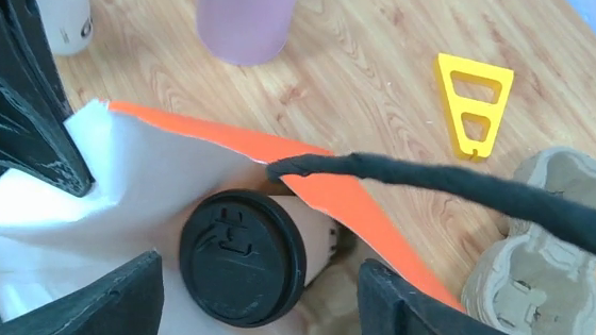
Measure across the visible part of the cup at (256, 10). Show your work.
True span ≈ 9.7 cm
Endpoints: (197, 10), (293, 10)
Span in the image = 293 − 197 = 96 px
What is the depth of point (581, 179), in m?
0.46
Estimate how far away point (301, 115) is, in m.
0.50
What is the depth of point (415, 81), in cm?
53.7
